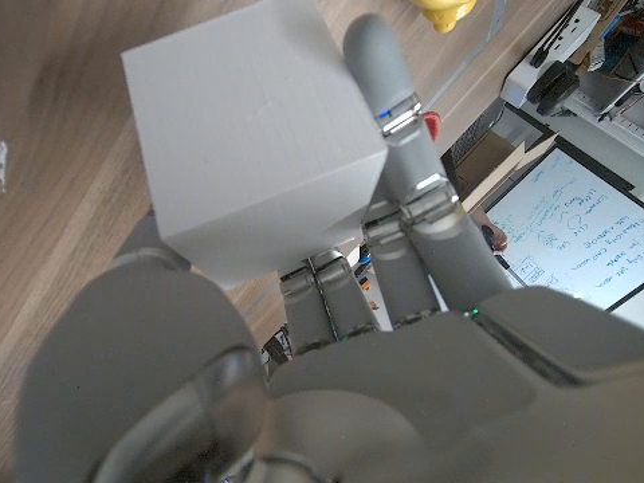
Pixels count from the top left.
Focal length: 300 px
Measured from the camera, point column 0, row 205 is 14.2 centimetres away.
Measured in 3D, the distance from point column 471, row 103 to point column 50, row 61 is 63.0 centimetres.
The depth of point column 471, row 103 is 59.3 centimetres.
Point column 526, row 248 appears at a camera distance of 197.3 centimetres.
The image puts point column 82, row 193 at a depth of 17.1 centimetres.
The distance between the camera and point column 544, row 197 comes out to 196.9 centimetres.
